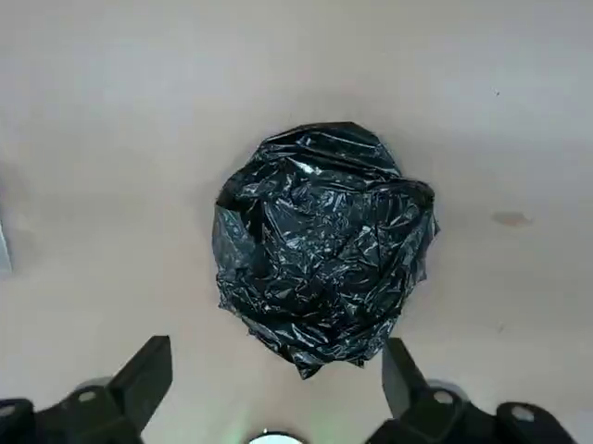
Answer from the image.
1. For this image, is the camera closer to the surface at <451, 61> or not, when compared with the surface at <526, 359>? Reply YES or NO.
YES.
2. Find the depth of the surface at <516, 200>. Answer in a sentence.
It's roughly 55.7 cm from the lens.
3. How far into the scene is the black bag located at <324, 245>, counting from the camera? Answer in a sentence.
That's 56.8 cm.
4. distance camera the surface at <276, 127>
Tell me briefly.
Maybe 51.9 cm.
